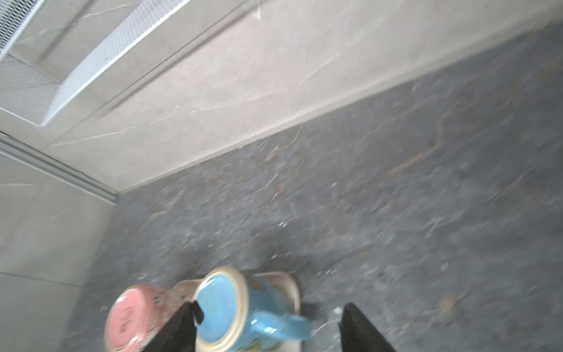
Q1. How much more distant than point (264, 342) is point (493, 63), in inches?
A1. 3.9in

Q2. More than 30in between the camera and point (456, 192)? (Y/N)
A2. N

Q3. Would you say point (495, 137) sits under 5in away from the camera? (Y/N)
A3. N

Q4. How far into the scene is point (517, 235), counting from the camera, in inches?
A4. 10.3in

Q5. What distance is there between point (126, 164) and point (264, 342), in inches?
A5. 25.6in

